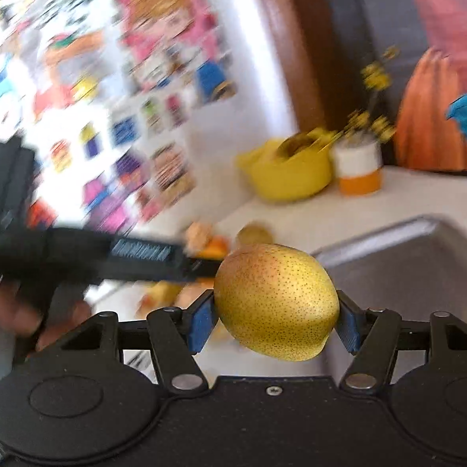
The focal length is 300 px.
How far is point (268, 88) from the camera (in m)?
0.662
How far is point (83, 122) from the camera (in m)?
0.358
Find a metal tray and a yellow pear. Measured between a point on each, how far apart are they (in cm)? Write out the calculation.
Metal tray: at (420, 267), depth ≈ 30.1 cm
Yellow pear: at (276, 299), depth ≈ 10.7 cm
Difference in the image plane ≈ 16.3 cm
Depth difference = 30.1 - 10.7 = 19.4 cm
Straight-line distance = √(difference in the image plane² + depth difference²) = √(16.3² + 19.4²) = 25.3 cm
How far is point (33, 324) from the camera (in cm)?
11.6
